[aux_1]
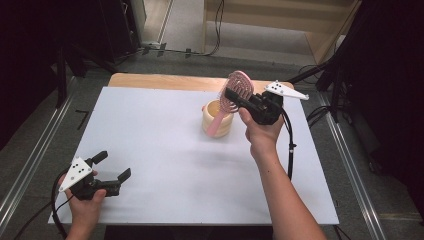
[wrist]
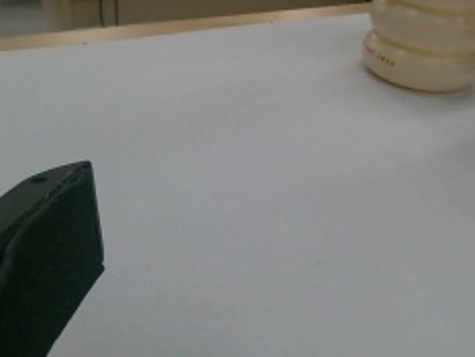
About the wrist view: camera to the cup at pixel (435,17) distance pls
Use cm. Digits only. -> 31.9
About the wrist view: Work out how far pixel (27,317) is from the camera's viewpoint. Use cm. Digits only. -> 7.0
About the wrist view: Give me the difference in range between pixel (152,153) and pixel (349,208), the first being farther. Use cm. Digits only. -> 3.5
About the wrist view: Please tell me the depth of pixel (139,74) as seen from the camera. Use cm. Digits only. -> 35.5
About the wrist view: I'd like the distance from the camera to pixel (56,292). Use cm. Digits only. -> 7.8
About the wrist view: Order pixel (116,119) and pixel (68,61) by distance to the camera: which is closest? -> pixel (116,119)
